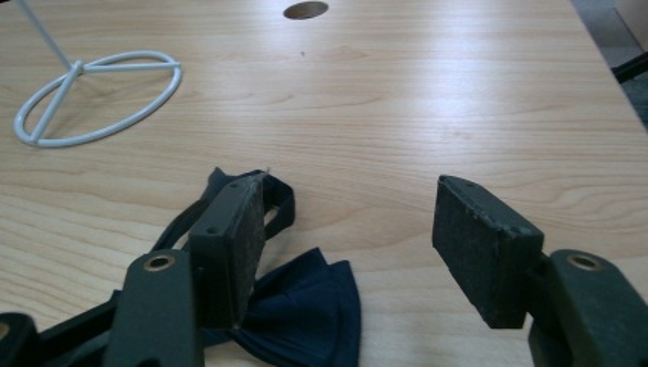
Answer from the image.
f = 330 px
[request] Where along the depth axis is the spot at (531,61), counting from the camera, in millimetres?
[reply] 243 mm
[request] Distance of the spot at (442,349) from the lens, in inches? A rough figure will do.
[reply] 5 in
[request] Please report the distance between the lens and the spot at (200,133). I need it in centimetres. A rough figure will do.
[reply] 23 cm
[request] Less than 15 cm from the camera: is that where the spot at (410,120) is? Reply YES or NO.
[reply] NO
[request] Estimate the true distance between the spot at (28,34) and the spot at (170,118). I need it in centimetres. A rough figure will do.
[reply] 34 cm
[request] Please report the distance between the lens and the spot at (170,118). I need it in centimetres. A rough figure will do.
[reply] 25 cm
